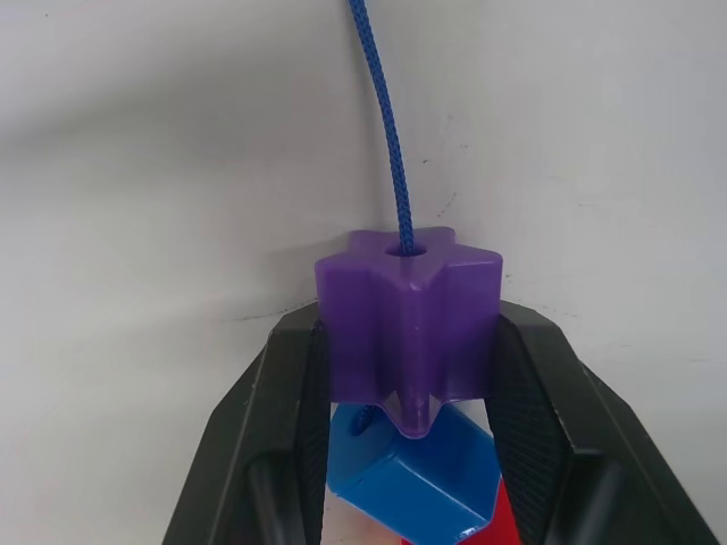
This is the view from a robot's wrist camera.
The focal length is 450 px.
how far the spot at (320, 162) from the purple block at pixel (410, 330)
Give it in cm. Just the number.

4

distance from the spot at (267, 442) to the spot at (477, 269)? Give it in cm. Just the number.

4

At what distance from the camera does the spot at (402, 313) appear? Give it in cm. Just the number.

7

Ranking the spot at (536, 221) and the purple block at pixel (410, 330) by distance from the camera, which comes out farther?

spot at (536, 221)

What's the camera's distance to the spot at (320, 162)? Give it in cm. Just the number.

9

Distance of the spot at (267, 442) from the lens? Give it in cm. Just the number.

6

